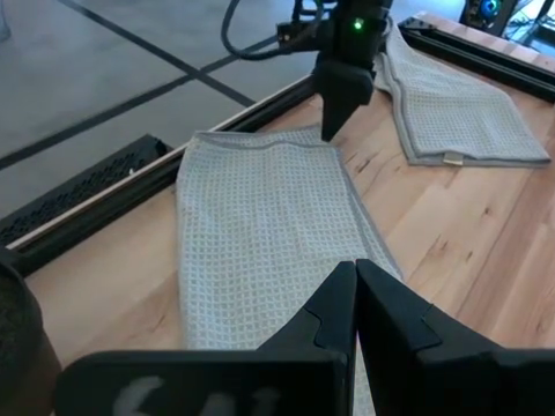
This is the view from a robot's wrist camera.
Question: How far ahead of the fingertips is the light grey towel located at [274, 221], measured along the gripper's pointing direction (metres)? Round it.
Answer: 0.28

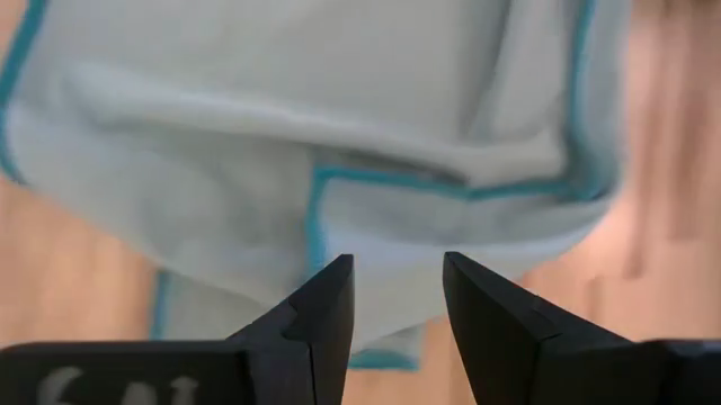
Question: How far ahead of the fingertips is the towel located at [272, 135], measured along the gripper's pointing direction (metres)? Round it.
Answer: 0.08

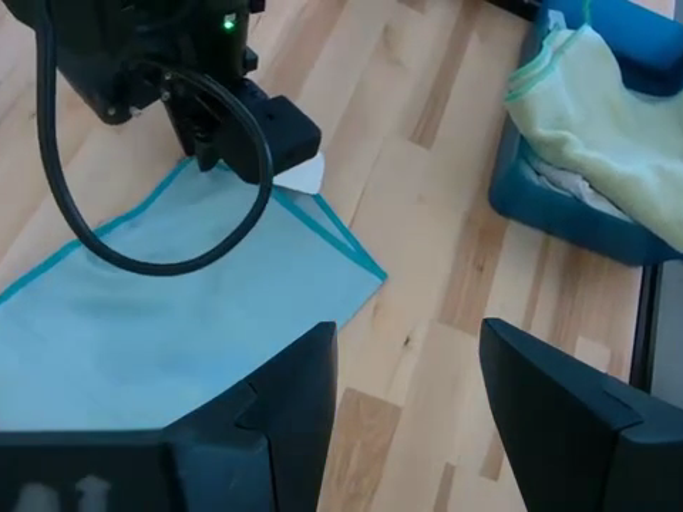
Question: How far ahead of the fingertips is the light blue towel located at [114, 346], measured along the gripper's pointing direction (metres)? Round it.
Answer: 0.18

